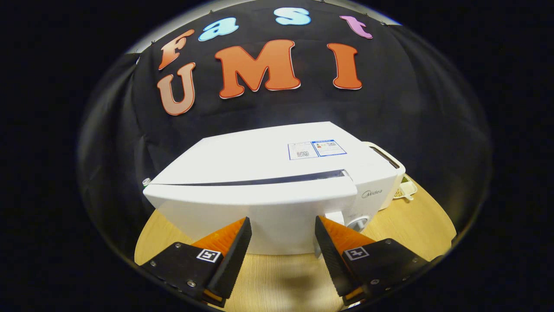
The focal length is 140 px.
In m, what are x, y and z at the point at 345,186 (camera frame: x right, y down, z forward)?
(0.067, 0.029, 0.136)

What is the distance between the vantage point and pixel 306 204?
0.135m

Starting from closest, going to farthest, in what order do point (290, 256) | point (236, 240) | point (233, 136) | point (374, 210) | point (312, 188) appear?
point (236, 240)
point (312, 188)
point (374, 210)
point (290, 256)
point (233, 136)

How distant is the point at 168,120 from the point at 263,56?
24.73 inches

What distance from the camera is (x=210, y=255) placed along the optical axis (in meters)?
0.063

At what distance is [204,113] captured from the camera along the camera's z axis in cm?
56.8

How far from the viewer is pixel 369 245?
6.5 cm

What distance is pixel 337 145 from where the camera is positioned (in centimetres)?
22.1

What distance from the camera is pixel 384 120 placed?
0.570 meters

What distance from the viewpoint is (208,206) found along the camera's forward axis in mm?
145

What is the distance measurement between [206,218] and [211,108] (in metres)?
0.585

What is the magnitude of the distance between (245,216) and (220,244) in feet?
0.191

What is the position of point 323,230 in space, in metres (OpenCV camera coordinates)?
(0.039, 0.073, 0.113)

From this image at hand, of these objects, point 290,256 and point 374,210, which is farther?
point 290,256

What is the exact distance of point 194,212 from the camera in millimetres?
158

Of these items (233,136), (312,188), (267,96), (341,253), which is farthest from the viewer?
(267,96)

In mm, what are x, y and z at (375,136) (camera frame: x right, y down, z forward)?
(494, -151, 621)

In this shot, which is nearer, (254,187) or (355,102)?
(254,187)

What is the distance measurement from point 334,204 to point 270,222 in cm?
8.0

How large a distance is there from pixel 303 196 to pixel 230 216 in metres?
0.093

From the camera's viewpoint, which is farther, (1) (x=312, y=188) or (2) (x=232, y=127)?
(2) (x=232, y=127)

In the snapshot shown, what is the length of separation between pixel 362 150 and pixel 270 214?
16.8cm

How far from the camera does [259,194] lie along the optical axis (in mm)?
141
